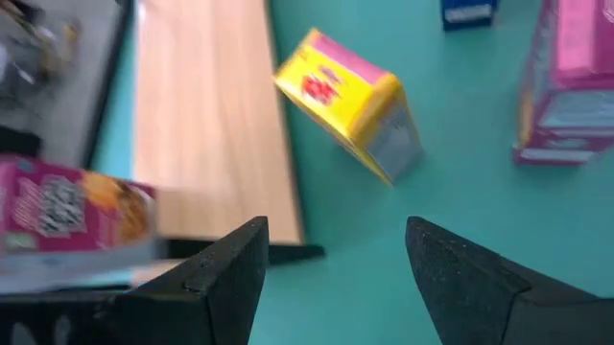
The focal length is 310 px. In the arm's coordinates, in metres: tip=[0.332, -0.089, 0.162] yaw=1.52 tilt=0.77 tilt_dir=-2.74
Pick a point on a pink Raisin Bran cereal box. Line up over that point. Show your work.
Pink Raisin Bran cereal box: at (566, 114)
Spot straight below the gripper: (402, 258)
Gap right in the image ≈ 0.095 m
Gap up in the image ≈ 0.058 m
Image right, in the arm's axes = (cos(yaw), sin(yaw)) = (cos(1.52), sin(1.52)) = (0.051, 0.999)
Image up, in the arm's axes = (-sin(yaw), cos(yaw)) = (-0.999, 0.051)
Move = gap right × image right + gap up × image up = 0.095 × (0.051, 0.999) + 0.058 × (-0.999, 0.051) = (-0.053, 0.098) m
Target = tip + move = (0.332, -0.089) + (-0.053, 0.098) = (0.279, 0.009) m
Length of the move = √((-0.053)² + 0.098²) = 0.111 m
Lined up to begin with (within 0.02 m)? 0.111 ≥ 0.02, so no
